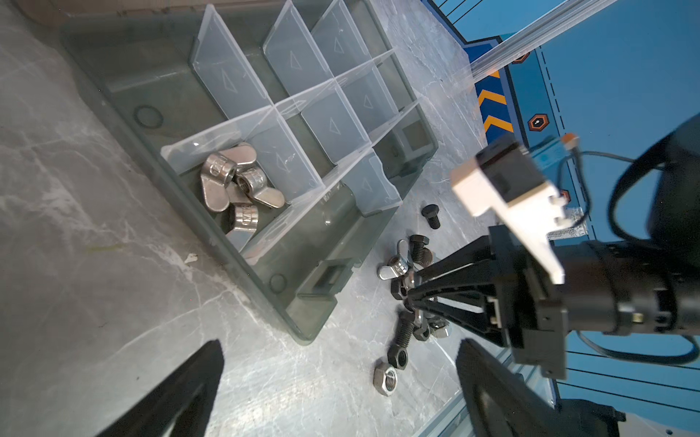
A rope from the camera is just long enough to reach the hex nut at x=385, y=372. Would it reach the black bolt at x=431, y=210 too? No
Adding atmospheric haze in post, where far objects fade toward gray, which of the black bolt at x=431, y=210 or the hex nut at x=385, y=372 would fade more toward gray? The black bolt
